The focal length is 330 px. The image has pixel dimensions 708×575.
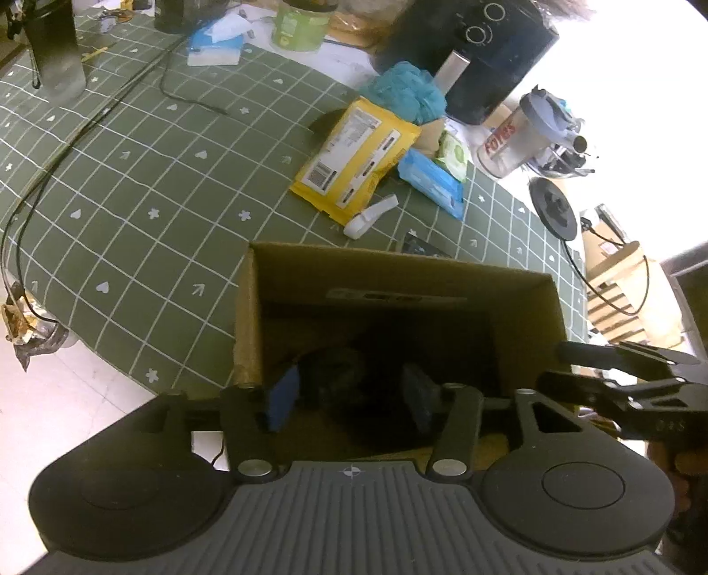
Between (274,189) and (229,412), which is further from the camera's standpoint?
(274,189)

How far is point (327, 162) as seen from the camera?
34.1cm

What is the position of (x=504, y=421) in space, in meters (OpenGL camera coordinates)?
(0.045, -0.038, -0.085)

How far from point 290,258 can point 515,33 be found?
1.562 ft

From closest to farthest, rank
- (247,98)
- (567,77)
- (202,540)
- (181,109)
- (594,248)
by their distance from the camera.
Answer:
(202,540)
(181,109)
(247,98)
(567,77)
(594,248)

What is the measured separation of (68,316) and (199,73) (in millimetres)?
381

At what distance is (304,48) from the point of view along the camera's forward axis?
0.438 metres

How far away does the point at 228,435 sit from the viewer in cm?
6.9

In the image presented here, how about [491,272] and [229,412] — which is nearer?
[229,412]

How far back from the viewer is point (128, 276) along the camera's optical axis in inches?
10.88

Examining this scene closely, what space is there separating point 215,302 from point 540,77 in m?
0.878

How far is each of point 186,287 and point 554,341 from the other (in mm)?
347

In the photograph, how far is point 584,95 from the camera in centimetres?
57.5

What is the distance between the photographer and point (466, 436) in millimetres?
68

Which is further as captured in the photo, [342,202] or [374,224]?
[374,224]

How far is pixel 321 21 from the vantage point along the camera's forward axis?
39.1 cm

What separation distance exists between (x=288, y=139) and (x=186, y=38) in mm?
287

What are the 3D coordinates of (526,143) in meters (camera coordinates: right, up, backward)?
(0.269, 0.230, -0.416)

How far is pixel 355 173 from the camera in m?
0.338

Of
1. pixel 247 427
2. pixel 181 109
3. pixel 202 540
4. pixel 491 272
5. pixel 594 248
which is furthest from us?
pixel 594 248

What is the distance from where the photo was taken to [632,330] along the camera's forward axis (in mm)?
622

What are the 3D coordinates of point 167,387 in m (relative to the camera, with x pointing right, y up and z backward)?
(-0.170, -0.087, -0.264)

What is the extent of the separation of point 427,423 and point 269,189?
330mm
